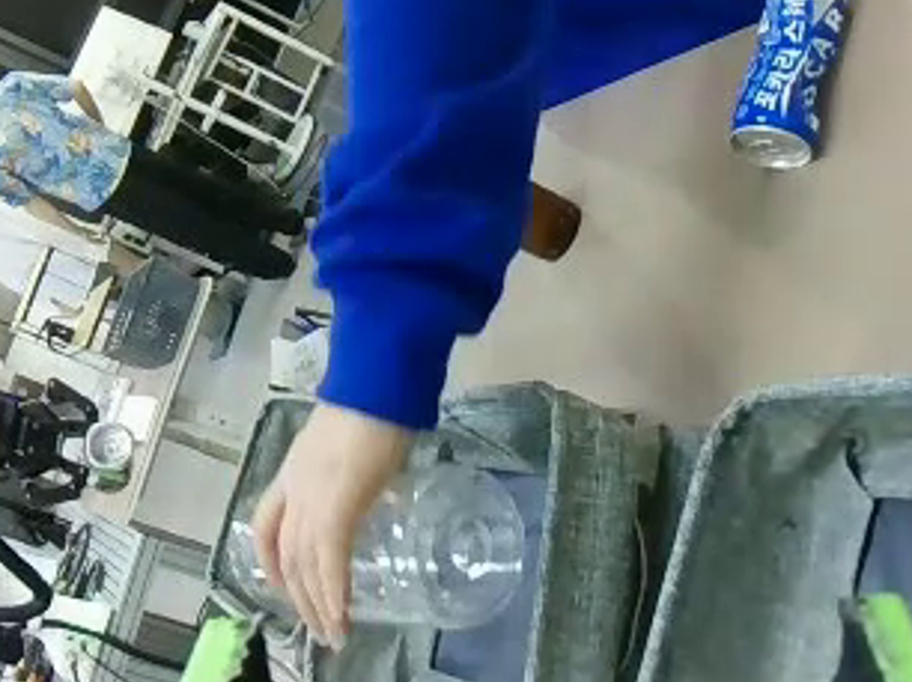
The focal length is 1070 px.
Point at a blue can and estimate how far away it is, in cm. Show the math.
Position in the image: (809, 1)
Endpoints: (754, 56), (826, 74)
Apparent size = √((826 - 754)² + (74 - 56)²) = 74 px
Real size ≈ 4.6 cm
Depth = focal length · real size / apparent size = 1070 · 4.6 / 74 = 66.5 cm
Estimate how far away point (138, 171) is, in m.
4.272
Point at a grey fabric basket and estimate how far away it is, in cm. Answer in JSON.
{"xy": [794, 531], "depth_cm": 51.3}
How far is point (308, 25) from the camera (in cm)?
532.6
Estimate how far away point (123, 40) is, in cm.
469.7
